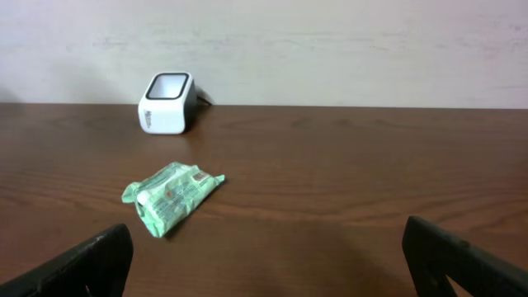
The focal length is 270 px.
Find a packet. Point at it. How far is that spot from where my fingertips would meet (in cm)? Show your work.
Where the fingertips would meet: at (261, 245), depth ≈ 9.5 cm
Packet: at (169, 194), depth ≈ 31.0 cm
Forward = object depth − fingertip depth = 31.0 − 9.5 = 21.5 cm
Right of the fingertips ≈ -10.7 cm
Down from the fingertips ≈ 2.0 cm
Distance = √(forward² + right² + down²) = √(21.5² + (-10.7)² + 2.0²) = 24.1 cm
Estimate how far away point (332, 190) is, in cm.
35.8
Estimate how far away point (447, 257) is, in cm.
7.3
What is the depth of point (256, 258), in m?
0.274
